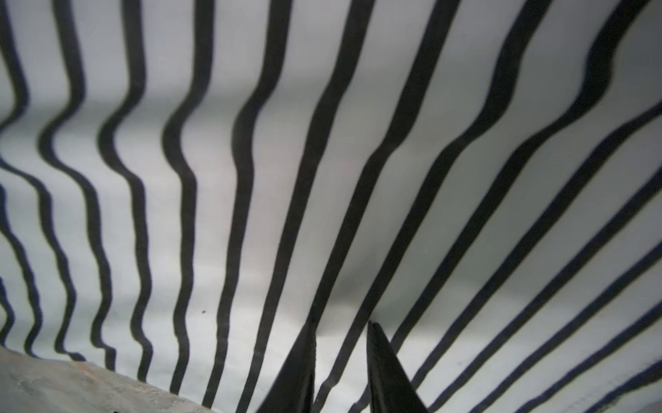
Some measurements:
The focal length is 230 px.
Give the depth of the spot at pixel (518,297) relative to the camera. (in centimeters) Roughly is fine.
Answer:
9 cm.
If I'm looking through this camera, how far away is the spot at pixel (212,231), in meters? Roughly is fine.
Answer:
The spot at pixel (212,231) sits about 0.09 m away.
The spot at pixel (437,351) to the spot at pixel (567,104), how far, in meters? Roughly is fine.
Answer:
About 0.10 m, straight-line.
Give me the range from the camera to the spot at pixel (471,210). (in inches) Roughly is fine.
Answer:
Roughly 3 in from the viewpoint.
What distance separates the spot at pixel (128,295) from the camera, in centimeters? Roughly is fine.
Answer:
Maybe 10 cm.
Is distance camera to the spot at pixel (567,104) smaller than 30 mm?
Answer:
no
